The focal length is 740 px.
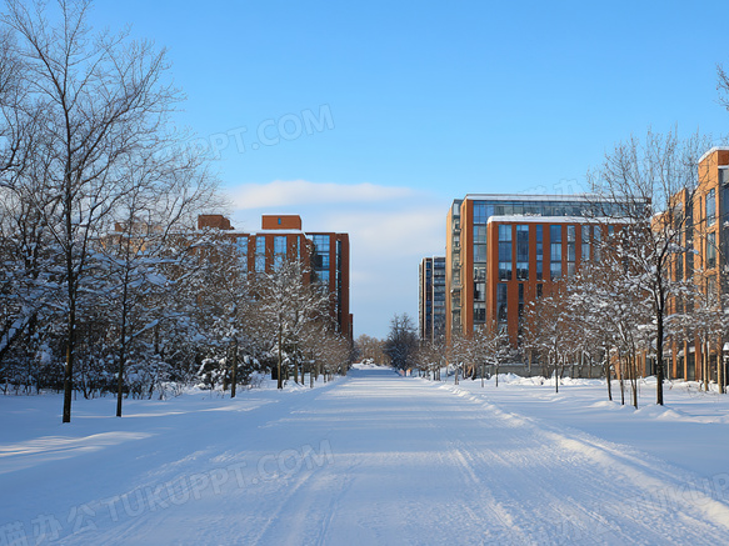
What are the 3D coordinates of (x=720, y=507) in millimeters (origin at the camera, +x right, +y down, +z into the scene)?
(3795, 2504, 7733)

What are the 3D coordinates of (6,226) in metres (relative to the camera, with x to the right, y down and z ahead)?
(-16.00, -2.07, 33.82)

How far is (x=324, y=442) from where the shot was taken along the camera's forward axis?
597 inches

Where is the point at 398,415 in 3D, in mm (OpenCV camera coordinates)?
(1089, 4570, 23694)

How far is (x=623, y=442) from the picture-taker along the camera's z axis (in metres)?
14.5

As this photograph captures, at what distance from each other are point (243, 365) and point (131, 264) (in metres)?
23.5

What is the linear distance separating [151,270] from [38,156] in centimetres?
677

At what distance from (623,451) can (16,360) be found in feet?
83.9

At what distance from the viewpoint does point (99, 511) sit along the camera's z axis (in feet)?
26.7

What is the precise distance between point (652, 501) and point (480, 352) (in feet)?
192

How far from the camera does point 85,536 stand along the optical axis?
7.00 meters

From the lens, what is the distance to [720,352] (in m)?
38.2

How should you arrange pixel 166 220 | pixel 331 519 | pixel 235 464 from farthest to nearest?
pixel 166 220, pixel 235 464, pixel 331 519

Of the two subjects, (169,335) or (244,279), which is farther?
(244,279)

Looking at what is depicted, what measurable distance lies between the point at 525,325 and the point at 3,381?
5704 centimetres

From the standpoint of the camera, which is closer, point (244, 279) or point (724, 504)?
point (724, 504)

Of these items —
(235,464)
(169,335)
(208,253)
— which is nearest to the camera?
(235,464)

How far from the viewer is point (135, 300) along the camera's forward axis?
902 inches

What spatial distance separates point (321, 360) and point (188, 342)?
107ft

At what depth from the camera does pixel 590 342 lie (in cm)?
4726

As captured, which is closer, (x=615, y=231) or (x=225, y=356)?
(x=615, y=231)

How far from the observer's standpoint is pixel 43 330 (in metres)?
28.4

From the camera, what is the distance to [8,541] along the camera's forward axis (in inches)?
270
